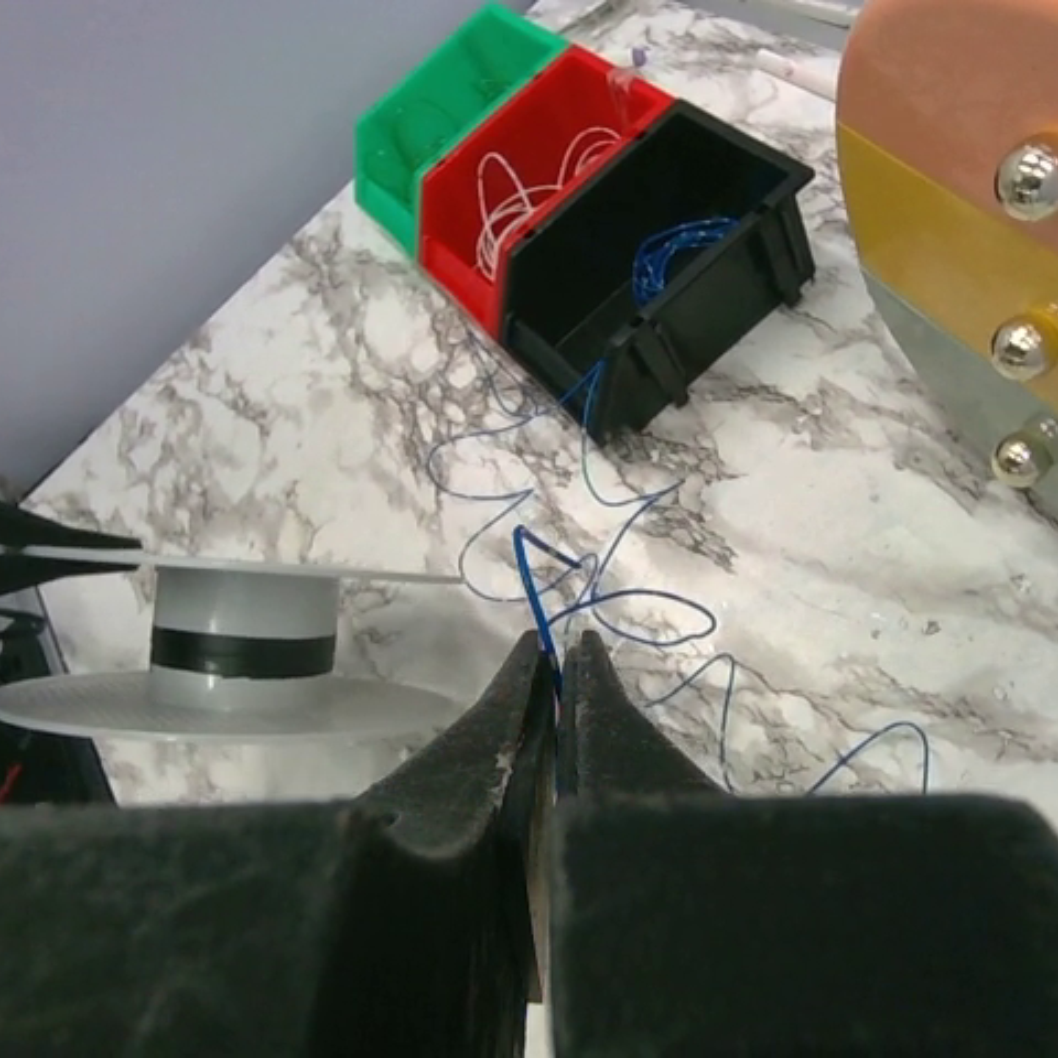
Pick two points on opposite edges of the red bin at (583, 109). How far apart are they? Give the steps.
True span ≈ 18.0 cm
Opposite edges: (440, 283), (605, 62)
Span in the image = √((605 - 440)² + (283 - 62)²) = 276 px
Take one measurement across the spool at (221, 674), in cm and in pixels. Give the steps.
True span ≈ 7.6 cm
Opposite edges: (218, 738), (227, 562)
Span in the image = √((227 - 218)² + (738 - 562)²) = 176 px
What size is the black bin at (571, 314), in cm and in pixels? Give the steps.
True span ≈ 18.9 cm
Opposite edges: (537, 379), (786, 154)
Span in the image = √((786 - 537)² + (379 - 154)²) = 336 px
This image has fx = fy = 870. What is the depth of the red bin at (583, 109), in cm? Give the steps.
Depth = focal length × true span / span in the image = 870 × 18.0 / 276 = 56.7 cm
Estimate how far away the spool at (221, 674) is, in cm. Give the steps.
Depth = focal length × true span / span in the image = 870 × 7.6 / 176 = 37.6 cm
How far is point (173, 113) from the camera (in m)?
0.71
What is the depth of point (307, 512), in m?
0.60
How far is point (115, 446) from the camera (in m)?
0.74
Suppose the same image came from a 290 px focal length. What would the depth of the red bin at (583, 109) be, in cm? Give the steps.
Depth = focal length × true span / span in the image = 290 × 18.0 / 276 = 18.9 cm
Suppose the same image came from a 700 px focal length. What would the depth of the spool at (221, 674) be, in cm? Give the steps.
Depth = focal length × true span / span in the image = 700 × 7.6 / 176 = 30.2 cm
